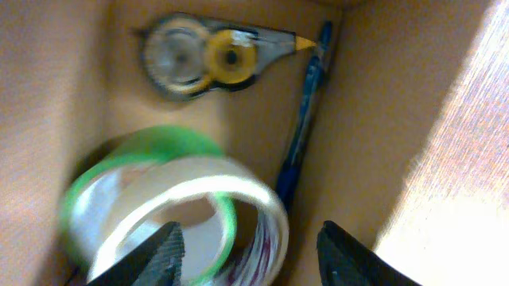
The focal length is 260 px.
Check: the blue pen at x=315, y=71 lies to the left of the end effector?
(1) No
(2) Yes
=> (1) No
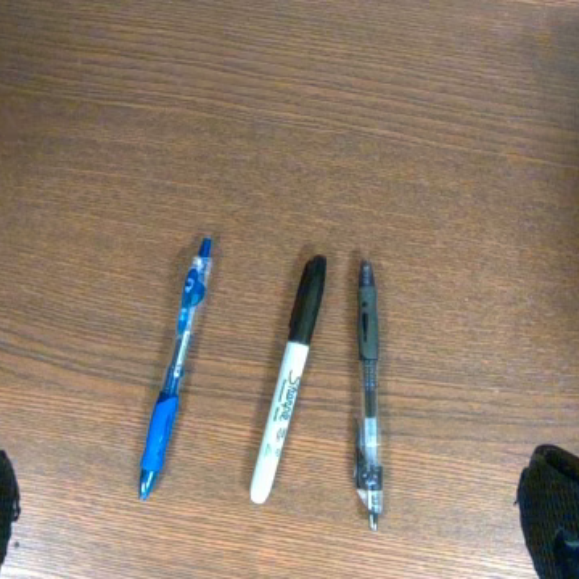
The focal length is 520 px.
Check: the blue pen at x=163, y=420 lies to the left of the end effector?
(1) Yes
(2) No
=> (1) Yes
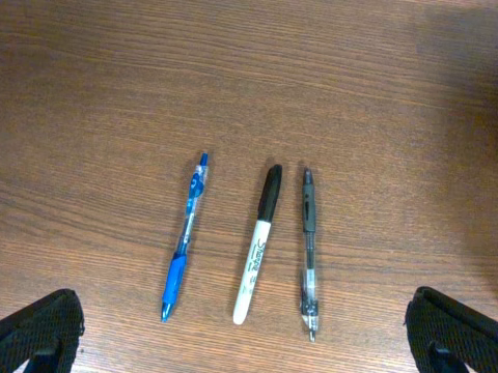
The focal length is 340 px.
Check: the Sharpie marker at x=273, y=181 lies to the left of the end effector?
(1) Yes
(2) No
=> (2) No
